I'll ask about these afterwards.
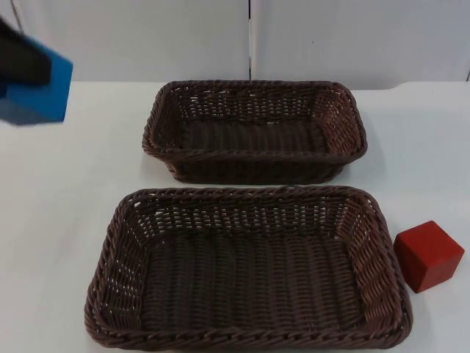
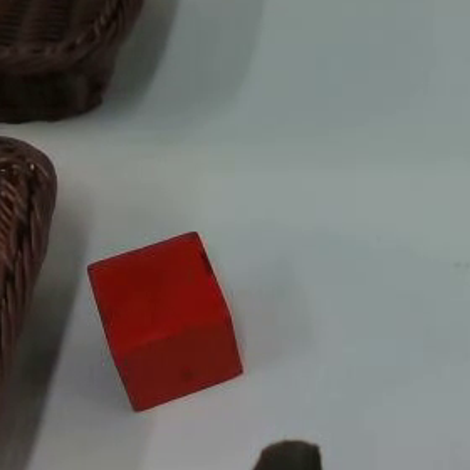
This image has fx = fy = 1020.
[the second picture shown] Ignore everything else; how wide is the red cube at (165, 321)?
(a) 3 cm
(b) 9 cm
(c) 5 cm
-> c
